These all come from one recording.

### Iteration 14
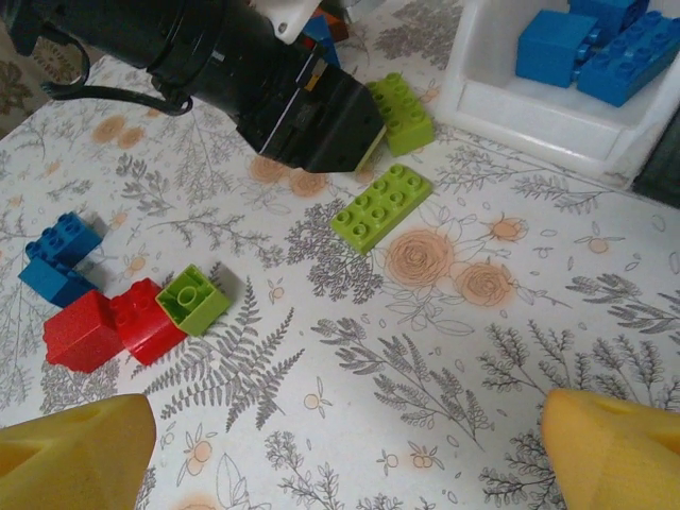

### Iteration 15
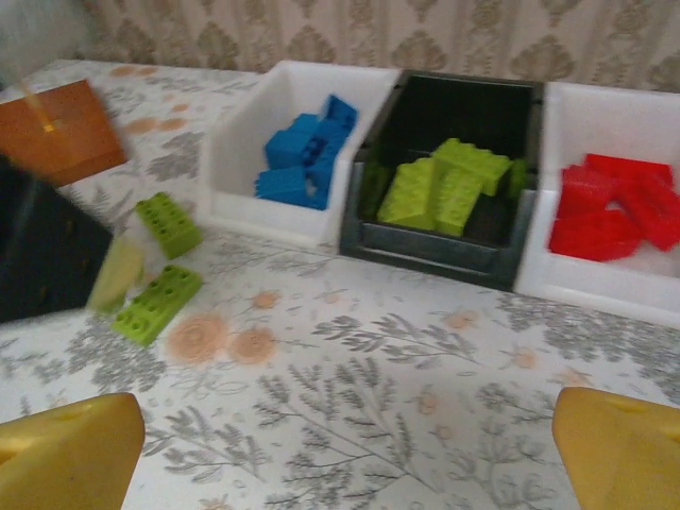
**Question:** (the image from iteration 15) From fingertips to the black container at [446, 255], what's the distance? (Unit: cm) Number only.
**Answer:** 19.7

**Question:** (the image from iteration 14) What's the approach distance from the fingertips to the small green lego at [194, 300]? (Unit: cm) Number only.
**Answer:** 15.0

